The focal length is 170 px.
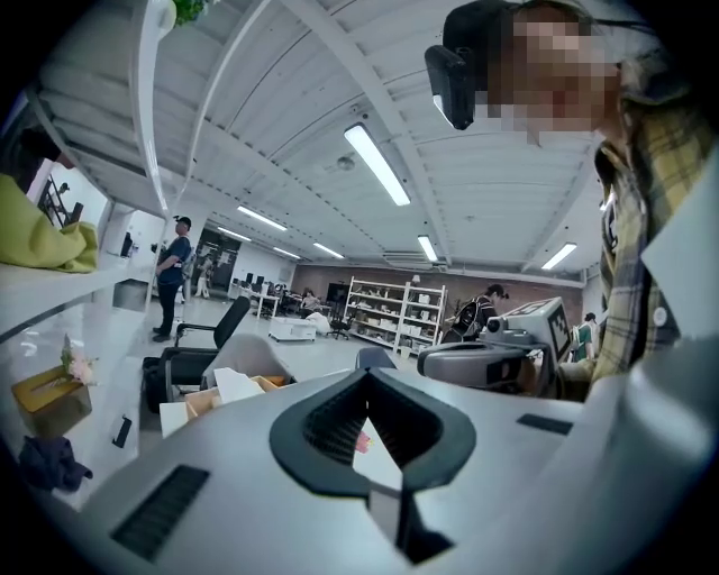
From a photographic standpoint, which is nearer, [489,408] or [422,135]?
[489,408]

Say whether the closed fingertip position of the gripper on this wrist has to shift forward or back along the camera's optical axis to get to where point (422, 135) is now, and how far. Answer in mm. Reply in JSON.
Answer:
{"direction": "forward", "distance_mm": 1276}

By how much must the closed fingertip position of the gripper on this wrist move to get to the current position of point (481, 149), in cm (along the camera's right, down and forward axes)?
(126.2, -153.6, 122.3)

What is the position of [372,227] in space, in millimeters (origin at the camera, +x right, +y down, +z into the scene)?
(181, -1304, 3654)

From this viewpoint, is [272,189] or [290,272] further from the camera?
[290,272]

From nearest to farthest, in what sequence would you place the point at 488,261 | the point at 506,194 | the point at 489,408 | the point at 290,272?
the point at 489,408
the point at 506,194
the point at 488,261
the point at 290,272

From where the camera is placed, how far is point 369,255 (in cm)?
489.4

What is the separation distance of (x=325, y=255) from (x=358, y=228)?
185.1 cm

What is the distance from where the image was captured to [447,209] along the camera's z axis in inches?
98.44

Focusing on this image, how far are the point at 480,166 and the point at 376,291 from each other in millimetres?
3737

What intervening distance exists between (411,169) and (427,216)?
3.810ft

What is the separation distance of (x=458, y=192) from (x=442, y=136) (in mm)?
945

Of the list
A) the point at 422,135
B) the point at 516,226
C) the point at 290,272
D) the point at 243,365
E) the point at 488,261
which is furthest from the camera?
the point at 290,272

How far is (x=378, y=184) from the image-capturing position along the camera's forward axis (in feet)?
7.702

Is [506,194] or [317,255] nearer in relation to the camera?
[506,194]

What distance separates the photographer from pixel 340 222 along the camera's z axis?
143.30 inches

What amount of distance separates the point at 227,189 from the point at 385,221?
3489mm

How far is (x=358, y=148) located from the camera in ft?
4.420

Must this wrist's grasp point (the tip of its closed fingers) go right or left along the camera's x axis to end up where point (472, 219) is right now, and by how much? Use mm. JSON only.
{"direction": "right", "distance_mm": 1853}

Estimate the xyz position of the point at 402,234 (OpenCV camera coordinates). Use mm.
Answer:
(855, -1158, 3645)

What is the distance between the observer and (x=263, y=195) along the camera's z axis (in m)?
2.966

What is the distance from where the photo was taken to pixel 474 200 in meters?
2.121

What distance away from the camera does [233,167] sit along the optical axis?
7.100 ft

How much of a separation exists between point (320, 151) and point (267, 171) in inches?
39.30

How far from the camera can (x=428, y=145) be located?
1493mm

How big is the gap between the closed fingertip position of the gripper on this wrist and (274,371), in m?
1.068

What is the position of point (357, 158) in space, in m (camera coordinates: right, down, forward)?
(-0.084, -1.660, 1.916)
